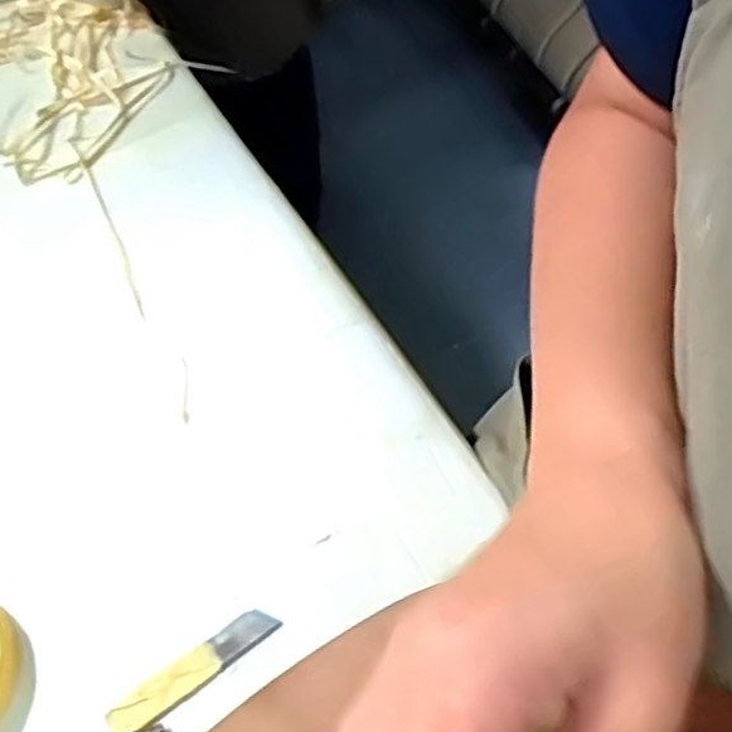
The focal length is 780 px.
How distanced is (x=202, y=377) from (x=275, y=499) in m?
0.10

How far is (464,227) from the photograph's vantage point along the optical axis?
1.85 meters

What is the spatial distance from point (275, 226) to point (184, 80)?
0.20 m

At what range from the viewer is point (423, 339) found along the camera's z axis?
6.361 ft

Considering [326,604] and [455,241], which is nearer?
[326,604]

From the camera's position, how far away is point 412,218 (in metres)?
1.73

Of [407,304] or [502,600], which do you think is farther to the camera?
[407,304]

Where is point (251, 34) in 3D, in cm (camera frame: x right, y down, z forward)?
(-17.5, -50.6, 116.7)

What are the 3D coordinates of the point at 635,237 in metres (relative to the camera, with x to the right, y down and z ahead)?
(0.092, -0.044, 0.270)

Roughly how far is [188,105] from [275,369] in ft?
0.92

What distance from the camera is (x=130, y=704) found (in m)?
0.42

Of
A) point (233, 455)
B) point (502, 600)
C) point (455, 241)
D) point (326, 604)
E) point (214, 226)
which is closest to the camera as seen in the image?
point (502, 600)

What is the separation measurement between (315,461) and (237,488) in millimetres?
51

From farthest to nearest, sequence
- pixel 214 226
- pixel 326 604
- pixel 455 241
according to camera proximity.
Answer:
pixel 455 241, pixel 214 226, pixel 326 604

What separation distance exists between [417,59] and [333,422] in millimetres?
1146

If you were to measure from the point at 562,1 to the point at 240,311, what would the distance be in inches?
42.72

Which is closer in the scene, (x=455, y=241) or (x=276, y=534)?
(x=276, y=534)

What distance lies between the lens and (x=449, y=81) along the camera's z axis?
153.8cm

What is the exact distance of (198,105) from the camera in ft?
2.13

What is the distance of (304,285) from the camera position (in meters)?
0.55

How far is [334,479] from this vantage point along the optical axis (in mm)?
476

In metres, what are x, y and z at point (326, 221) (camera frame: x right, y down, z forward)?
(-0.078, -0.288, 1.537)

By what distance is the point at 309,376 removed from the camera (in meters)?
0.51
